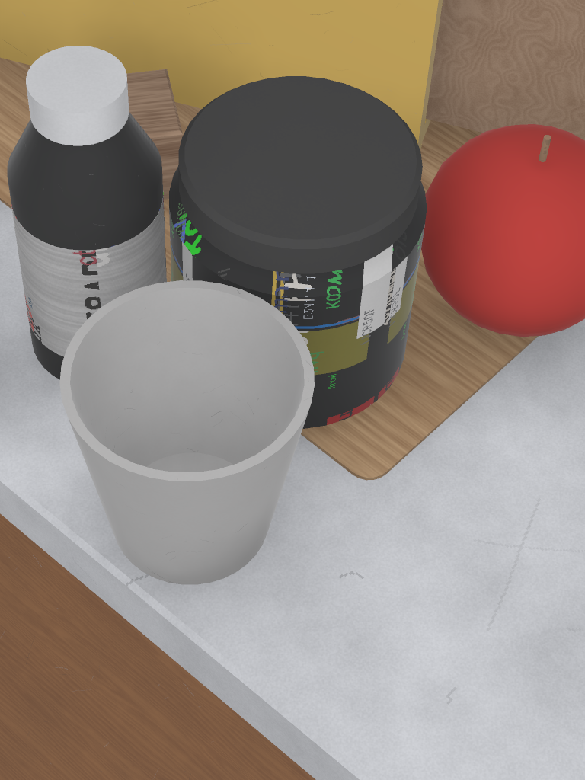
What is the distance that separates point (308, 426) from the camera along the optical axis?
52.7cm

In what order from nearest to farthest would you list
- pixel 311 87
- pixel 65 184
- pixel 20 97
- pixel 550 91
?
pixel 65 184
pixel 311 87
pixel 550 91
pixel 20 97

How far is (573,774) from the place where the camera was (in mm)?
464

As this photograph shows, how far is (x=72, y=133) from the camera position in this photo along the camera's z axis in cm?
45.8

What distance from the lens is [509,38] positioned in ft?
1.889

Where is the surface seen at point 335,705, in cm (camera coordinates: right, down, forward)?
(1.3, 9.7, 47.4)

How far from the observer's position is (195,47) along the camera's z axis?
1.989ft

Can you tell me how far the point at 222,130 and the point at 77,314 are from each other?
79 mm

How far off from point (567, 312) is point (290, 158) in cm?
11.5

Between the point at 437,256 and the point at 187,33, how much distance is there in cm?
14.7

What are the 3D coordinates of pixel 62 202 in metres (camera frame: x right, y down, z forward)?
(-0.070, -0.057, 0.473)

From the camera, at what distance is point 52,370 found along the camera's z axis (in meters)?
0.542

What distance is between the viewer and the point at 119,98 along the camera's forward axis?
458 millimetres

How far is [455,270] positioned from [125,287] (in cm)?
11.3

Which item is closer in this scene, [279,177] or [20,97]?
[279,177]

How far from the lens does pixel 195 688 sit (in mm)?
1454

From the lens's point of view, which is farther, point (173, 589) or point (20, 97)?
point (20, 97)

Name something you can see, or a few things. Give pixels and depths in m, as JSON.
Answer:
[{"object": "bottle", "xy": [82, 196], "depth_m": 0.472}, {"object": "cup", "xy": [188, 413], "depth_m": 0.511}]
